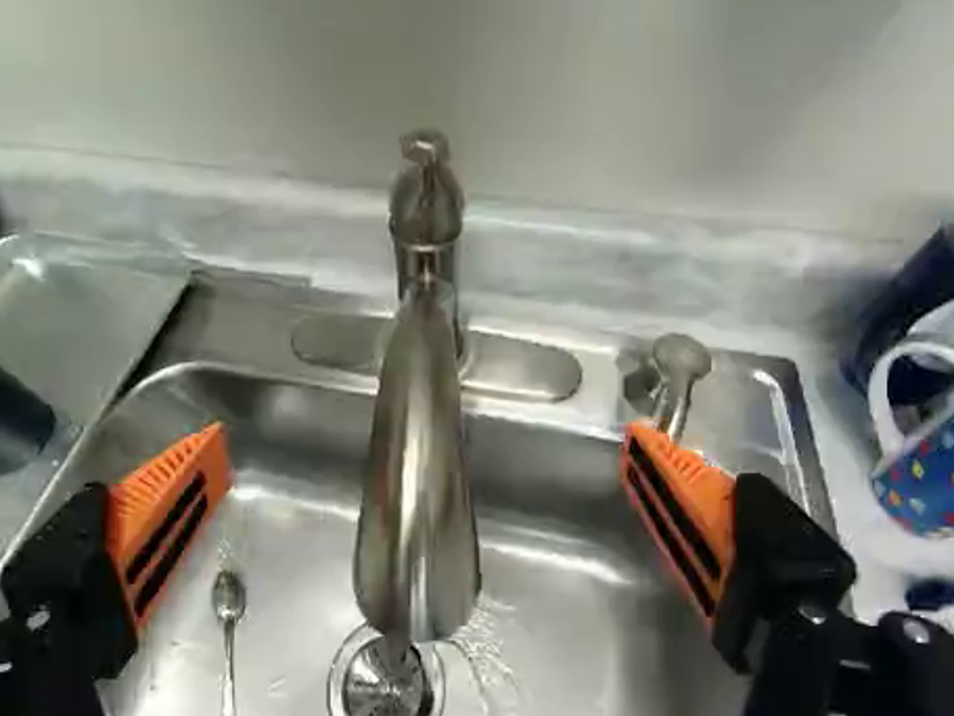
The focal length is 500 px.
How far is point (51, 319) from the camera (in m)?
0.497
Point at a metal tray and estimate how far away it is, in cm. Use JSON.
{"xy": [63, 310], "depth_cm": 50.2}
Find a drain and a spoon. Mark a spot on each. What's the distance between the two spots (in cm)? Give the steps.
Drain: at (385, 685), depth ≈ 47.6 cm
Spoon: at (226, 593), depth ≈ 52.2 cm
Gap in the image plane ≈ 18.1 cm
Depth gap = 52.2 − 47.6 = 4.6 cm
Straight-line distance = √(gap in the image plane² + depth gap²) = √(18.1² + 4.6²) = 18.7 cm
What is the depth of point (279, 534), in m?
0.554
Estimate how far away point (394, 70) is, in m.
0.357
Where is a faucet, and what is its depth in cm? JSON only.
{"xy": [417, 560], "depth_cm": 18.0}
